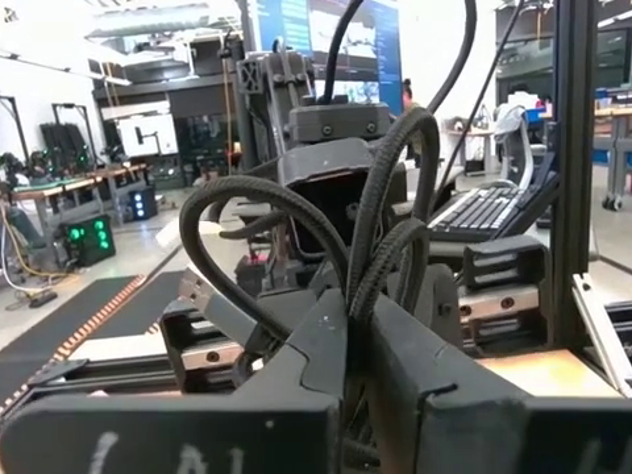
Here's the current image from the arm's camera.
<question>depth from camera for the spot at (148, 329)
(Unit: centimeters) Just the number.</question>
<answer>269.3</answer>
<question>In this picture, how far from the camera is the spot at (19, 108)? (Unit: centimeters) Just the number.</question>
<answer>474.5</answer>
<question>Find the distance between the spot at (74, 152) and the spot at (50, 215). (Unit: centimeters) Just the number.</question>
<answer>116.0</answer>
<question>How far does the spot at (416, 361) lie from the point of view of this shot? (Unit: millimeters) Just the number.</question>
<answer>68</answer>
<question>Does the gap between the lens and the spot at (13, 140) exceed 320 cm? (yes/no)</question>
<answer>Yes.</answer>
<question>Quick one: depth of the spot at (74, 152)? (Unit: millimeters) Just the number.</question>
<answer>5053</answer>
